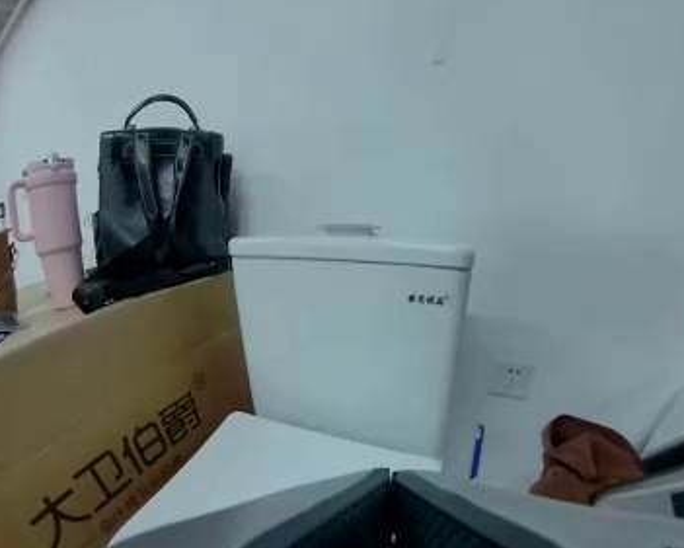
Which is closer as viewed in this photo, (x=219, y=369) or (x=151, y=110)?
(x=219, y=369)

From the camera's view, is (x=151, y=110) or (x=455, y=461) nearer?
(x=455, y=461)

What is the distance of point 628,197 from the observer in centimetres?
39.3

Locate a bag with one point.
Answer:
[162, 207]

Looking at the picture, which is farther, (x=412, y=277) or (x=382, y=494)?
(x=412, y=277)

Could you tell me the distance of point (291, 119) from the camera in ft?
2.023

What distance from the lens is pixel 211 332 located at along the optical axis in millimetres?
559

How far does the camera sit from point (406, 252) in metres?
0.351

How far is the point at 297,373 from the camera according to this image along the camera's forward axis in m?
0.448

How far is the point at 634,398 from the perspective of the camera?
1.347ft

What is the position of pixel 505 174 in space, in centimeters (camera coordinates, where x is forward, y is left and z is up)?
(47.9, -28.5, 19.0)

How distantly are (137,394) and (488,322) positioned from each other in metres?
0.629

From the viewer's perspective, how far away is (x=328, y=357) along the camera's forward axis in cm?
41.9

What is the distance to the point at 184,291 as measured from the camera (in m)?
0.498

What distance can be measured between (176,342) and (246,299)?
0.516 feet

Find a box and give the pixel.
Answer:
(43, 441)

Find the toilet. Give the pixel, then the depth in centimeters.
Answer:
(349, 344), 40.2 centimeters

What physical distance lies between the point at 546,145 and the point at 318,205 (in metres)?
0.450

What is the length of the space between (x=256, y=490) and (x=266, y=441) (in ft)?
0.275

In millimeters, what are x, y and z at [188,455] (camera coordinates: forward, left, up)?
(466, 302, -323)
